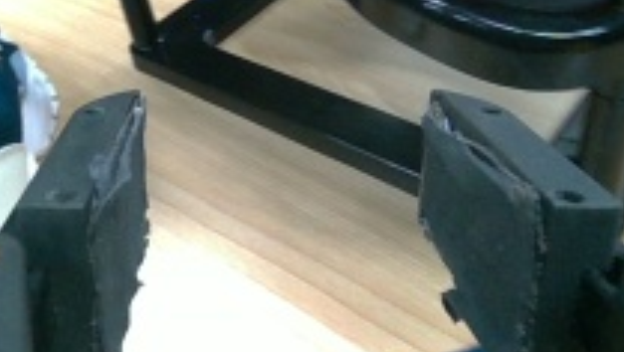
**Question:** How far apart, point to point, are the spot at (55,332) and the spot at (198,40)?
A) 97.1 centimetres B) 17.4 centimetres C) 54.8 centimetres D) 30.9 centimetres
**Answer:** D)

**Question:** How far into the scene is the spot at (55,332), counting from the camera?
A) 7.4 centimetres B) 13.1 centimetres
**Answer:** A)

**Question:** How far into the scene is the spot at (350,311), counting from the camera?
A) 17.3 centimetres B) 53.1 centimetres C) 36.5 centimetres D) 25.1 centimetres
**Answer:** D)

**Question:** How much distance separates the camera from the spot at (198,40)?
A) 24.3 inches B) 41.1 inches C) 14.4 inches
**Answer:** C)

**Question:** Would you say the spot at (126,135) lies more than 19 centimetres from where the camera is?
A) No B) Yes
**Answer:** A)

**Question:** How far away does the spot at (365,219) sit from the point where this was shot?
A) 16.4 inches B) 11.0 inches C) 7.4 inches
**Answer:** B)

